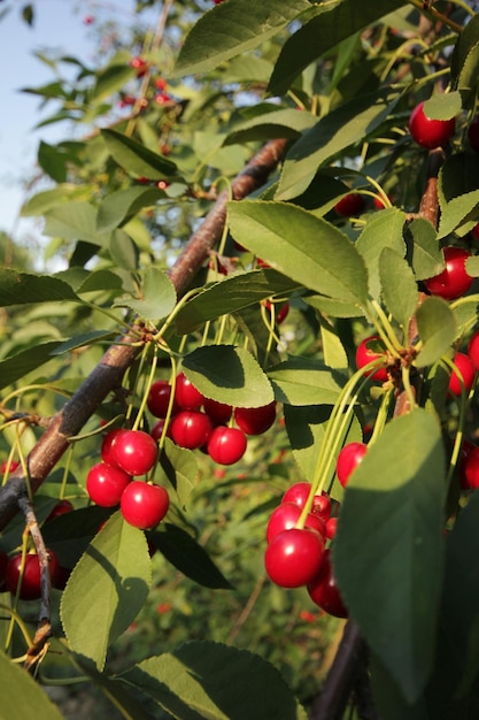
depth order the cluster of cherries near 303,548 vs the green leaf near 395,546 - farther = cluster of cherries
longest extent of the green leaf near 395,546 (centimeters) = 7.5
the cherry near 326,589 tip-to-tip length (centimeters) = 2.2
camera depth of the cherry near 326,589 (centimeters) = 32.4
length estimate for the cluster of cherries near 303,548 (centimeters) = 4.3
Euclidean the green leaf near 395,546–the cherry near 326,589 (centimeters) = 6.4
